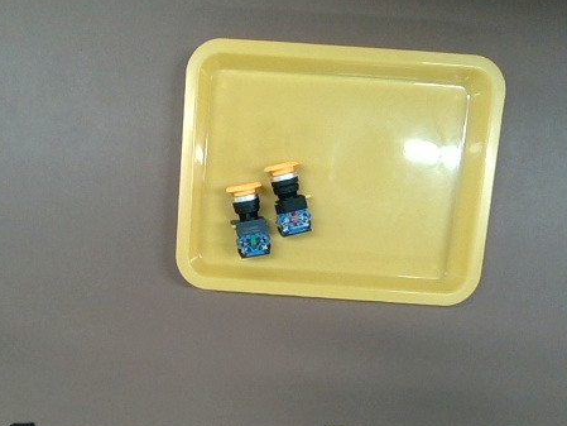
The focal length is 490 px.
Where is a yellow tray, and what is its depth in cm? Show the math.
Position in the image: (392, 130)
Edges: (182, 162), (492, 182)
Size in the image = sqrt((492 - 182)^2 + (182 - 162)^2) = 311 px
Actual size: about 33.2 cm
Depth = focal length * actual size / size in the image = 490 * 33.2 / 311 = 52.3 cm
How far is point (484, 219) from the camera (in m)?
0.523
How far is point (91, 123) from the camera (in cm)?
54.9
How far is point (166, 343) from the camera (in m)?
0.578
